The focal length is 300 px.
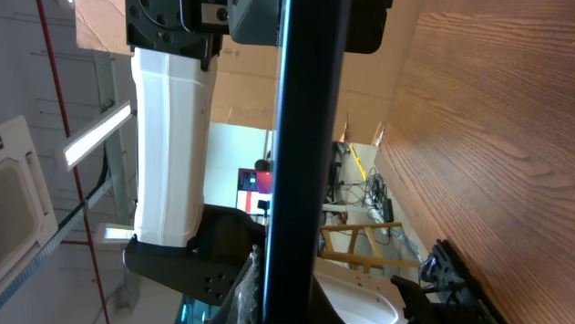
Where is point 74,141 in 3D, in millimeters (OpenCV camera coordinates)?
(-1780, -167, 2437)

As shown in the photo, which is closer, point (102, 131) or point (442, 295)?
point (442, 295)

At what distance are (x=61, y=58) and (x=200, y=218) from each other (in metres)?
3.488

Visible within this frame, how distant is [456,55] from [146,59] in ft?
1.877

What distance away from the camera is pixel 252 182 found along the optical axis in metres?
2.979

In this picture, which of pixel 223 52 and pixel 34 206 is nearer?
pixel 223 52

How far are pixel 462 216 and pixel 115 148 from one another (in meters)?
3.985

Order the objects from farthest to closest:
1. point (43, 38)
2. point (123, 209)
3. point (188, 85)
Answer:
1. point (123, 209)
2. point (43, 38)
3. point (188, 85)

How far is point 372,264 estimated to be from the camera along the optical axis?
2095 mm

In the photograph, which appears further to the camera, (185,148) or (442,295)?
(442,295)

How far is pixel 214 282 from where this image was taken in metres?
0.298

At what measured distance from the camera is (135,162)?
4.075m

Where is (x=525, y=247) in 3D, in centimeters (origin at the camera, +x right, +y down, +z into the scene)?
(31.2, 11.2, 38.7)

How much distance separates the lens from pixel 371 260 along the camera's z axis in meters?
2.094

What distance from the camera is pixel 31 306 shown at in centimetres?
311.5

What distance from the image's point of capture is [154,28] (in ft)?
0.666

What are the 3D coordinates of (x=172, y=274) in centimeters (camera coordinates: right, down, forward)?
(-11.3, 11.1, 29.1)

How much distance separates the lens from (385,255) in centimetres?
260.0

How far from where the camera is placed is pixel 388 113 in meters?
0.847

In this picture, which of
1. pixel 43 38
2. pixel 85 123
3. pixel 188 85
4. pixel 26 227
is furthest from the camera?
pixel 85 123

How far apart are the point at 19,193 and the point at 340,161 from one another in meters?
3.191

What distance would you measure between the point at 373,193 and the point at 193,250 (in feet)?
9.197

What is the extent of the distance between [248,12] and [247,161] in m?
3.679
